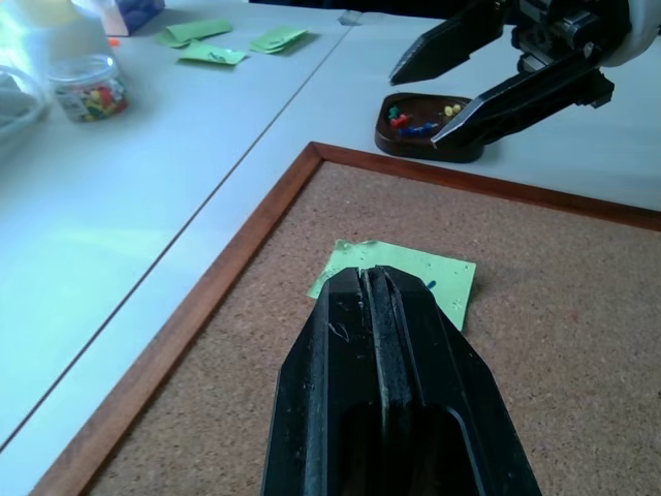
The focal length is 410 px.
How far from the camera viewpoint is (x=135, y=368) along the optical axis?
18.7cm

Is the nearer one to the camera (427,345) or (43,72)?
(427,345)

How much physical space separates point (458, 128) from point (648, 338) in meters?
0.138

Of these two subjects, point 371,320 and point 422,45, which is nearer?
point 371,320

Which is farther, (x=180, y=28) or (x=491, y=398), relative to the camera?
(x=180, y=28)

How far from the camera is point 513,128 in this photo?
211 millimetres

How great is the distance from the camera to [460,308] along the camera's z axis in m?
0.209

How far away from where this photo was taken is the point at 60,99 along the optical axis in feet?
1.184

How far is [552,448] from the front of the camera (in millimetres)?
161

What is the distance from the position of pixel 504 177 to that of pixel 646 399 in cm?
17.4

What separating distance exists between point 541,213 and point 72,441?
0.278 meters

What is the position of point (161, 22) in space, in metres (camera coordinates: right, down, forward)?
(-0.236, -0.323, 0.570)

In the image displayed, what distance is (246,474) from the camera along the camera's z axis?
0.158 meters

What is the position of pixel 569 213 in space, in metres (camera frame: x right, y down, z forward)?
(0.154, -0.024, 0.260)

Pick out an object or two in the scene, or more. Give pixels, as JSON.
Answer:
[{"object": "tray", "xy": [432, 126]}]

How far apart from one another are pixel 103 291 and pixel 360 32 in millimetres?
452

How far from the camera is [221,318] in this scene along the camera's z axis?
0.209 m

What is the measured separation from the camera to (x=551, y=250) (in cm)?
23.7
